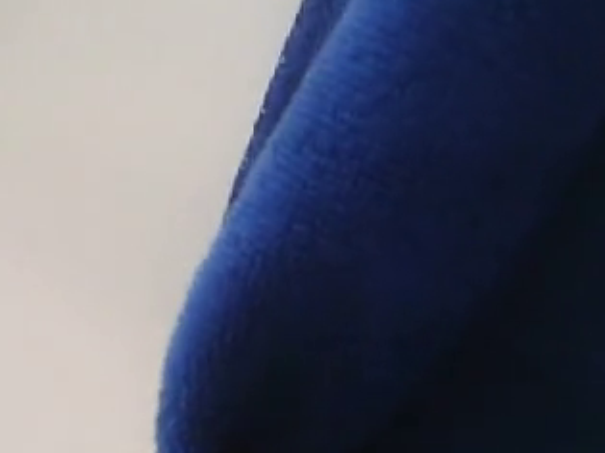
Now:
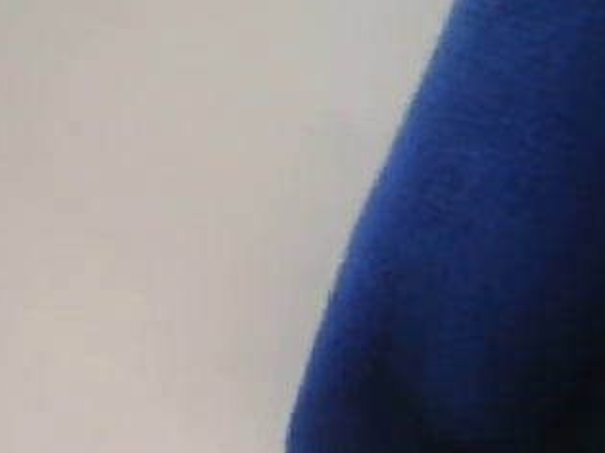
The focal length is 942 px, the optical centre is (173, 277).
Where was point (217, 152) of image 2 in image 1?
[56, 174]
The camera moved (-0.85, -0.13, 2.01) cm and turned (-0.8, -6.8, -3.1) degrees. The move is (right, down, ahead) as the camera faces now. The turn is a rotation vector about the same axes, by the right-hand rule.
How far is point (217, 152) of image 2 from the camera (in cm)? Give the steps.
Same point in image 1: (56, 174)
Lens distortion: small
Corrected for the turn = (56, 174) rotated by (0.8, 6.8, 3.1) degrees = (174, 158)
Shift in x = 174 - 217 = -43 px
Pixels from centre = 174 - 173 = 1 px
Depth = (focal length * move right - pixels from centre * move ahead) / shift = (942 * (-0.85) - 1 * 2.01) / (-43) = (-800.7 - 2.01) / (-43) = -802.71 / (-43) = 18.7 cm
